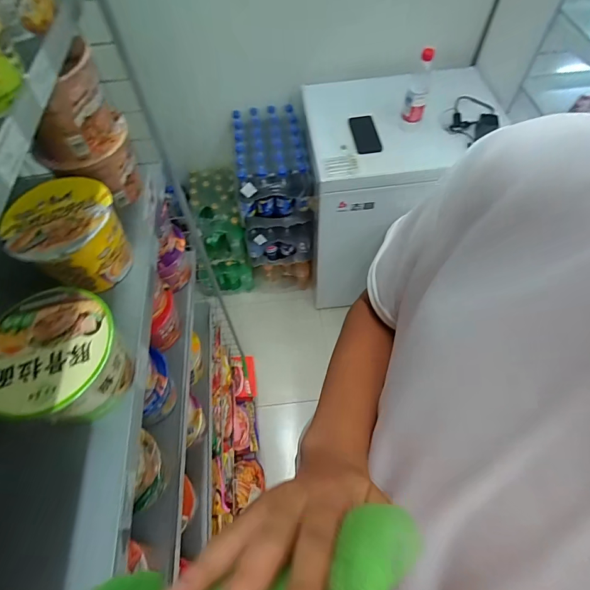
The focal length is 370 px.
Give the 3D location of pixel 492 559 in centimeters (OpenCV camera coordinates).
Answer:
(11.2, 15.0, 21.2)

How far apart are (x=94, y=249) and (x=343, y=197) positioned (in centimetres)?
84.6

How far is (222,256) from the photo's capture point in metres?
1.711

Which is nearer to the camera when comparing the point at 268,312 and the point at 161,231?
the point at 161,231

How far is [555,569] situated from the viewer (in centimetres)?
18.1

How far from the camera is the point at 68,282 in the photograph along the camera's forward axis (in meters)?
0.489

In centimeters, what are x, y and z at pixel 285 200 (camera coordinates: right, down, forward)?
(-3.3, -33.7, 131.5)

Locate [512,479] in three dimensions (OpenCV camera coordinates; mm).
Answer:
(115, 97, 197)

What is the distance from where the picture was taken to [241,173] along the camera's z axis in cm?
127.2

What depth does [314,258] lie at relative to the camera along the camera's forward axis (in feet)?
5.283

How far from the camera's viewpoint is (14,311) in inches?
15.53

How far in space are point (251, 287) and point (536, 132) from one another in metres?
1.664

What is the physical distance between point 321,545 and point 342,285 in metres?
1.474

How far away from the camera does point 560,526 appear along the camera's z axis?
0.179 m

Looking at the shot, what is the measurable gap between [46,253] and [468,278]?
0.443 m

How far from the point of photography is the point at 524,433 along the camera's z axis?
0.192m

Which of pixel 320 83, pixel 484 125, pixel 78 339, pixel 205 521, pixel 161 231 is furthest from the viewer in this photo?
pixel 320 83

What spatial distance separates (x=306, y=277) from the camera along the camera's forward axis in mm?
1747

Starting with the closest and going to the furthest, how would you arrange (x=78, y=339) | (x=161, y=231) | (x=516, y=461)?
(x=516, y=461)
(x=78, y=339)
(x=161, y=231)

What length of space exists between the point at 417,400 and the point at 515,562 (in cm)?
9.8

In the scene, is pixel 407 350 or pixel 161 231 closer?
pixel 407 350

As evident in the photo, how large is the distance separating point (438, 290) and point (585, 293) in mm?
88

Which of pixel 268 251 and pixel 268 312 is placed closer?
pixel 268 251
